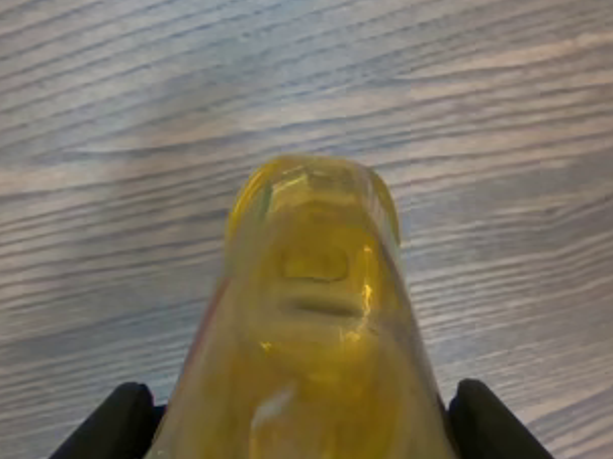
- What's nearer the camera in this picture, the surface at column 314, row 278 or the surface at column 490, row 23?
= surface at column 314, row 278
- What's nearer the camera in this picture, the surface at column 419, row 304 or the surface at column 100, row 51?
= surface at column 100, row 51
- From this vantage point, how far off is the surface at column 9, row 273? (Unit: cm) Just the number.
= 26.9
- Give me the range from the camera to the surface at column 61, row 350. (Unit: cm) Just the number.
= 27.9
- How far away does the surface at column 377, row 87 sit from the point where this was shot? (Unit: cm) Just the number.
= 27.9
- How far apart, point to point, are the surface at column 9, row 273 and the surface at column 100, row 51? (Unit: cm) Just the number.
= 9.9
